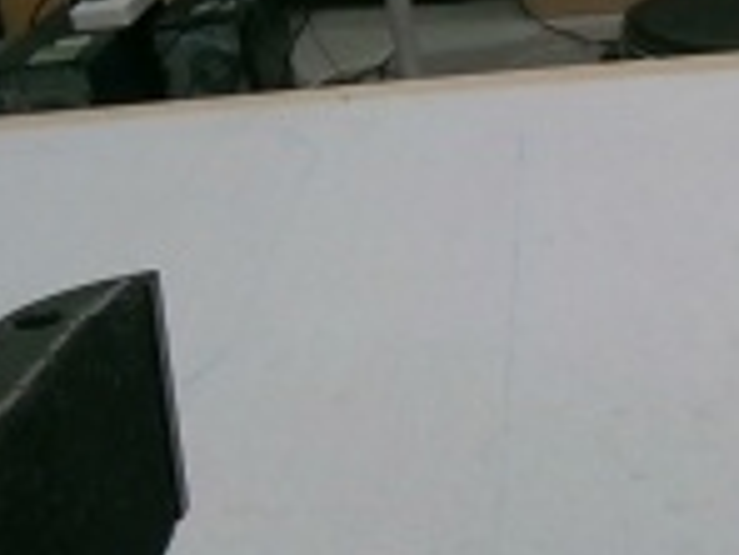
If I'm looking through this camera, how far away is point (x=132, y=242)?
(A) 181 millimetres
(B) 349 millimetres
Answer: B
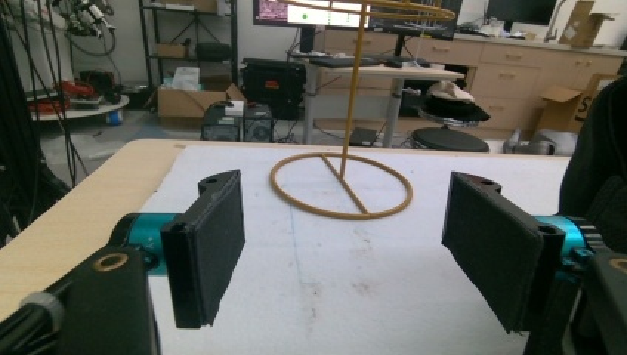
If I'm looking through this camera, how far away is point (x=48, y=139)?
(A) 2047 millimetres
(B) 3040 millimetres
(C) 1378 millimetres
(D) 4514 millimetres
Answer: A
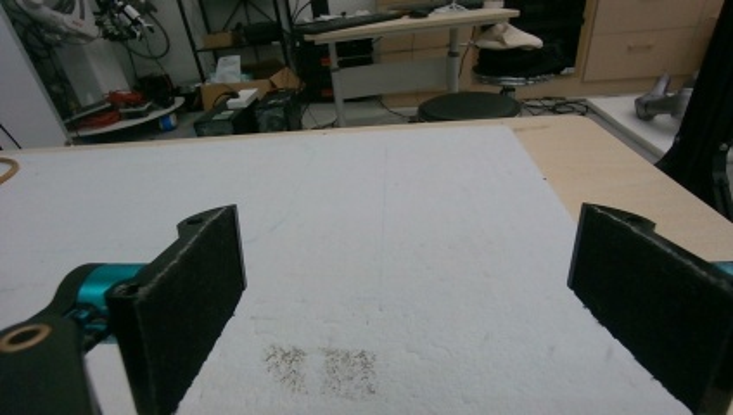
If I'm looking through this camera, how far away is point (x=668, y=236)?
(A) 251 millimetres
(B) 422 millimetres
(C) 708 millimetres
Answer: A
